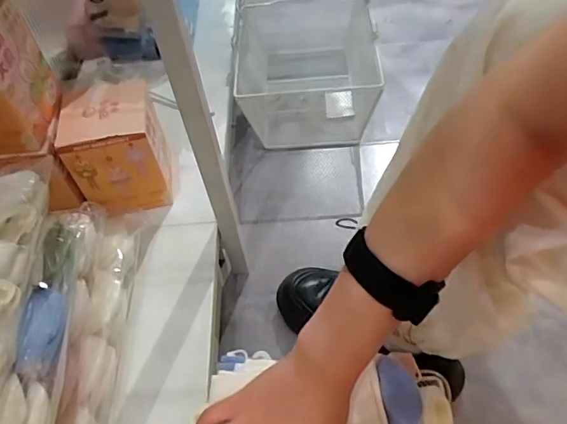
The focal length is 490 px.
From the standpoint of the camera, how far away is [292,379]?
1.175 ft

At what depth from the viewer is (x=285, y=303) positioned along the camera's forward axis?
0.70 metres

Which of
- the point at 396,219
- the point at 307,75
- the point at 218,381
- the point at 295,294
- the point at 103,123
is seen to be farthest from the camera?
the point at 307,75

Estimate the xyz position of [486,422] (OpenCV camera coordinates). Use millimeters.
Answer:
(248, 258, 602)

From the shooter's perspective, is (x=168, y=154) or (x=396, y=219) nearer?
(x=396, y=219)

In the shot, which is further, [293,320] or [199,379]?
[293,320]

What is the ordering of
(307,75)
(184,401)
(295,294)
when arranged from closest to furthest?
1. (184,401)
2. (295,294)
3. (307,75)

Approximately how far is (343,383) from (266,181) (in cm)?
55.2

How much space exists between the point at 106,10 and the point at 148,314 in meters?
0.55

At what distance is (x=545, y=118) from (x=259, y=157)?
69.5cm

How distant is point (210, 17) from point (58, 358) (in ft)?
2.42

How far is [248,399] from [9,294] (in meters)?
0.22

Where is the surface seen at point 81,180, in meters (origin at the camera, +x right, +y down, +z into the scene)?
(-0.261, -0.041, 0.638)

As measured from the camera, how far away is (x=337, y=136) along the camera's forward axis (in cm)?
99.7

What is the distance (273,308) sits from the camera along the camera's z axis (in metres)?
0.71

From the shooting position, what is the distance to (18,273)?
0.44m

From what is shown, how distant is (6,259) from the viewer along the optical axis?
0.43m

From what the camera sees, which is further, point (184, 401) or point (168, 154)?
point (168, 154)

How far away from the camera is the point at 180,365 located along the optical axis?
0.56 meters

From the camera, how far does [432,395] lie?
1.413 ft

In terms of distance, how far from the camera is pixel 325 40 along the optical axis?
126.5 centimetres

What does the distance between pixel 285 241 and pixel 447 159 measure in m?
0.52

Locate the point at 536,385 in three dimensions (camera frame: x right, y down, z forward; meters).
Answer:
(0.323, 0.222, 0.629)
